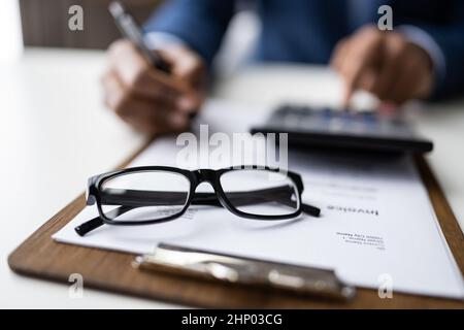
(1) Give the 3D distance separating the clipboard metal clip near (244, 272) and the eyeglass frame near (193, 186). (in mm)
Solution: About 86 mm.
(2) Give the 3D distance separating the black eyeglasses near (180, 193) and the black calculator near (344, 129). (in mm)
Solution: About 170 mm.
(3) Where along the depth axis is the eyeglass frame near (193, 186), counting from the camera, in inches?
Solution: Estimated at 16.3 in.
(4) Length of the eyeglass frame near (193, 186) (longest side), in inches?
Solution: Roughly 5.4 in at its longest.
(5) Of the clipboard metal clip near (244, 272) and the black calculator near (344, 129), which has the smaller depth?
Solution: The clipboard metal clip is closest.
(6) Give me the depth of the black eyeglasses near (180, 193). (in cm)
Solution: Around 42.2 cm.
